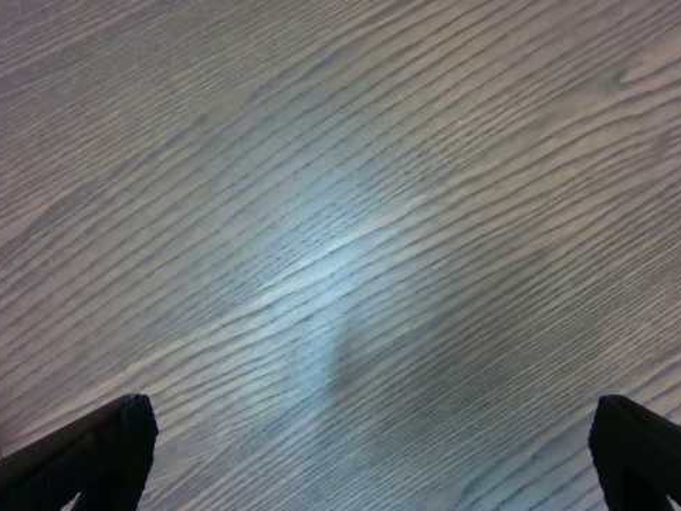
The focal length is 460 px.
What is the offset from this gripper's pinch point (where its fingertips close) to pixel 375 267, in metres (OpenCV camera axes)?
(0.017, -0.027, 0.194)

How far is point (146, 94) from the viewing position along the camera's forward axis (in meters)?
0.31

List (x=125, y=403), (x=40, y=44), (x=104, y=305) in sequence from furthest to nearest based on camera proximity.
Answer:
(x=40, y=44) → (x=104, y=305) → (x=125, y=403)

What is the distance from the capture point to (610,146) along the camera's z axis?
0.931 feet

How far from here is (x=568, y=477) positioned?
265 mm

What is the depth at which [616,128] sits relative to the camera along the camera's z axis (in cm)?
28.5

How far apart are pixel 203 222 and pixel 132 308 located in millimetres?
71

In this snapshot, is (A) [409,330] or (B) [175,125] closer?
(A) [409,330]

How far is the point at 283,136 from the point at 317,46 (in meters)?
0.07

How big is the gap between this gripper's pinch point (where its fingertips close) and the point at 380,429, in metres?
0.20

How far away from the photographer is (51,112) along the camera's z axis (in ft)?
1.04

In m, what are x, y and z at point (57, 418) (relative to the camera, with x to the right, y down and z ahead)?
(-0.176, 0.101, 0.296)

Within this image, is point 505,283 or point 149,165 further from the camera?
point 149,165

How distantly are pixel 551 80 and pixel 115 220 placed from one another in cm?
29.8

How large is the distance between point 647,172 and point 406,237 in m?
0.16

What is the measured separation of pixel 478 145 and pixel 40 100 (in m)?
0.29

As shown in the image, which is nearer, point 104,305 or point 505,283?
point 505,283

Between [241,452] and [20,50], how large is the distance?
30.7 centimetres

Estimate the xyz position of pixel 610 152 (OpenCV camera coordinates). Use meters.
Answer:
(0.173, -0.066, 0.283)

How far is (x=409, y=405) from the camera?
27.8 centimetres

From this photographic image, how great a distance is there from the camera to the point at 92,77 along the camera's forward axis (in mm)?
318

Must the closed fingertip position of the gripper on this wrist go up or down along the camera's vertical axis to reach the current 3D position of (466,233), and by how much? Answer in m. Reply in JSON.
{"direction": "up", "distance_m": 0.048}

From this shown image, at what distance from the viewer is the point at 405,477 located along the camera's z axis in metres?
0.27

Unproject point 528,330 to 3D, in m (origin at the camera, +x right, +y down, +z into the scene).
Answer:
(0.116, 0.046, 0.277)

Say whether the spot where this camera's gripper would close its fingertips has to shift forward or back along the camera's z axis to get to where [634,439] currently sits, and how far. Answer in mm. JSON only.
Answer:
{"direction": "back", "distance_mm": 18}

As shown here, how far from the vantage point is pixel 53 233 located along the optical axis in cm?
30.9

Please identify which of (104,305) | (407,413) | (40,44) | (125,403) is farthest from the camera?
(40,44)
